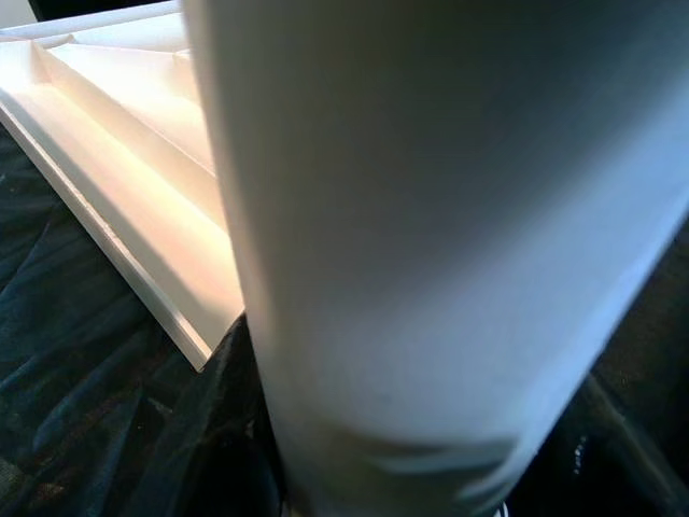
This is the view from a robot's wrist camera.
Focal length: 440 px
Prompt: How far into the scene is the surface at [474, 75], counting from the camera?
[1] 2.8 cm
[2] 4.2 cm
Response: [2]

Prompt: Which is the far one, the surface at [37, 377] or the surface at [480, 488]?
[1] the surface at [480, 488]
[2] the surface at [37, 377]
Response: [2]

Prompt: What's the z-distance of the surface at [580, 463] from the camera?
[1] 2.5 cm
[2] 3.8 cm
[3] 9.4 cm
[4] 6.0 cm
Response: [4]

